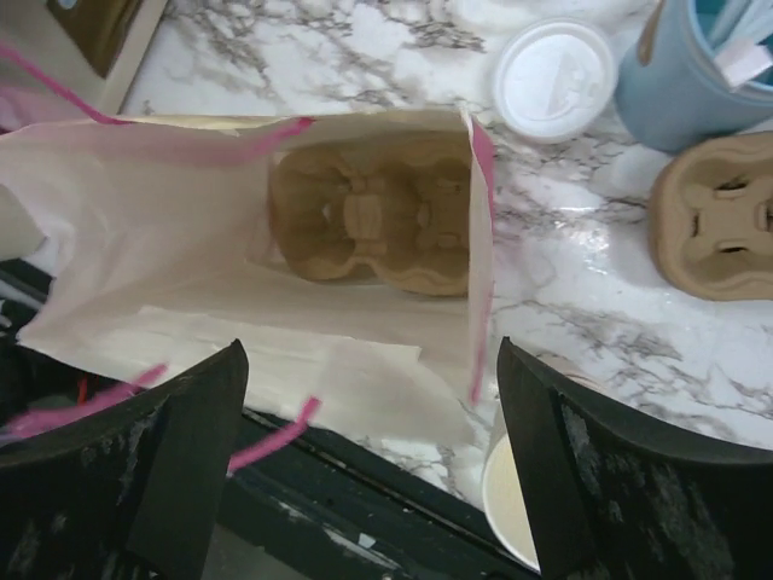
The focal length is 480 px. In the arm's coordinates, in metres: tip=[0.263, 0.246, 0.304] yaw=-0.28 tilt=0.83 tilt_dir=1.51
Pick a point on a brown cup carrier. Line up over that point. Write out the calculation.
Brown cup carrier: at (713, 198)
Spot straight below the gripper: (456, 294)
Gap right in the picture ≈ 0.188 m
Gap up in the picture ≈ 0.073 m
Picture right, in the arm's axes = (cos(yaw), sin(yaw)) = (cos(-0.28), sin(-0.28)) = (0.961, -0.276)
Picture up, in the arm's axes = (-sin(yaw), cos(yaw)) = (0.276, 0.961)
Move = gap right * picture right + gap up * picture up = 0.188 * (0.961, -0.276) + 0.073 * (0.276, 0.961) = (0.201, 0.018) m
Goal = tip + move = (0.263, 0.246) + (0.201, 0.018) = (0.464, 0.264) m
Length of the move = sqrt(0.201^2 + 0.018^2) = 0.202 m
Lined up before the move (within 0.02 m)? 0.202 >= 0.02, so no
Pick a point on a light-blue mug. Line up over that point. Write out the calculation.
Light-blue mug: at (674, 102)
Spot straight below the gripper: (456, 294)
Gap right in the picture ≈ 0.146 m
Gap up in the picture ≈ 0.128 m
Picture right, in the arm's axes = (cos(yaw), sin(yaw)) = (cos(-0.28), sin(-0.28)) = (0.961, -0.276)
Picture up, in the arm's axes = (-sin(yaw), cos(yaw)) = (0.276, 0.961)
Move = gap right * picture right + gap up * picture up = 0.146 * (0.961, -0.276) + 0.128 * (0.276, 0.961) = (0.176, 0.083) m
Goal = tip + move = (0.263, 0.246) + (0.176, 0.083) = (0.439, 0.329) m
Length of the move = sqrt(0.176^2 + 0.083^2) = 0.195 m
Lined up before the move (within 0.02 m)? 0.195 >= 0.02, so no
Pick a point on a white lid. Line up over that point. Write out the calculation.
White lid: at (557, 71)
Spot straight below the gripper: (456, 294)
Gap right in the picture ≈ 0.083 m
Gap up in the picture ≈ 0.178 m
Picture right, in the arm's axes = (cos(yaw), sin(yaw)) = (cos(-0.28), sin(-0.28)) = (0.961, -0.276)
Picture up, in the arm's axes = (-sin(yaw), cos(yaw)) = (0.276, 0.961)
Move = gap right * picture right + gap up * picture up = 0.083 * (0.961, -0.276) + 0.178 * (0.276, 0.961) = (0.129, 0.148) m
Goal = tip + move = (0.263, 0.246) + (0.129, 0.148) = (0.392, 0.394) m
Length of the move = sqrt(0.129^2 + 0.148^2) = 0.196 m
Lined up before the move (within 0.02 m)? 0.196 >= 0.02, so no
